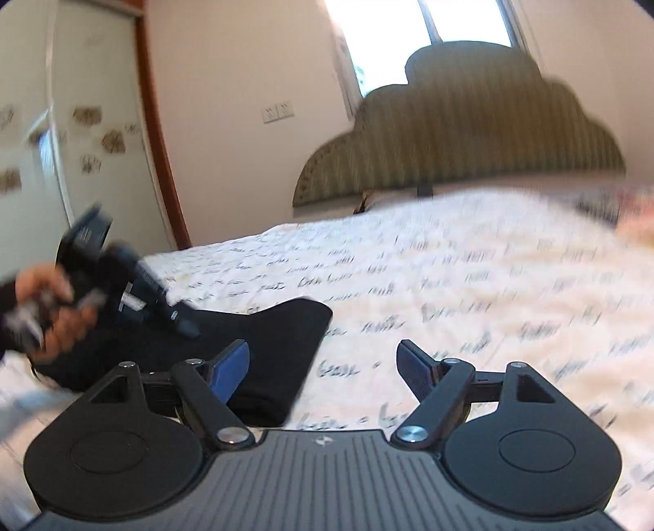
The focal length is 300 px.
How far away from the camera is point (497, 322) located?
28.4 centimetres

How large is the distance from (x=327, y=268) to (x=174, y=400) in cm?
47.0

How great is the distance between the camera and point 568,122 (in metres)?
1.152

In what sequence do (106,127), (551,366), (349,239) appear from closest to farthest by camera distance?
(551,366) → (349,239) → (106,127)

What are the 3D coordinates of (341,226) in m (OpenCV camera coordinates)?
(0.026, -0.140, 0.816)

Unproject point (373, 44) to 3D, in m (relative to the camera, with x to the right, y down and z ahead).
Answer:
(0.237, -1.321, 1.340)

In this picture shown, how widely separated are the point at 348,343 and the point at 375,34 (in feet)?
5.847

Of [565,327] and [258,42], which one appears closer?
[565,327]

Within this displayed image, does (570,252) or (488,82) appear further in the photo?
(488,82)

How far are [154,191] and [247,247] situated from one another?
1.220 metres

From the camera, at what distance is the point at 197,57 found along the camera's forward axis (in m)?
1.427

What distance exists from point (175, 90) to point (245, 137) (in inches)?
25.89

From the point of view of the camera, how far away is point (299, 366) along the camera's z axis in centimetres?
27.7

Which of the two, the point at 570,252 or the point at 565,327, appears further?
the point at 570,252

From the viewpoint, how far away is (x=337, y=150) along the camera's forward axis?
4.938 feet

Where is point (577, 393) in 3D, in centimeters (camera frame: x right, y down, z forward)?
(19.4, 9.0, 16.9)

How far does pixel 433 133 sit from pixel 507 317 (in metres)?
1.372

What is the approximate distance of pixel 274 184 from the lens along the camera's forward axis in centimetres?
166.9

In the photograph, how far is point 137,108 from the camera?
1.370m

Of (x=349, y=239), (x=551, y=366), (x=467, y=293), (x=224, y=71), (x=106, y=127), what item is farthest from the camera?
(x=224, y=71)

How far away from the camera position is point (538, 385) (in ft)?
0.228

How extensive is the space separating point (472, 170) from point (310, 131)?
2.917ft

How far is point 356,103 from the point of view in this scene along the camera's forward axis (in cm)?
145.6
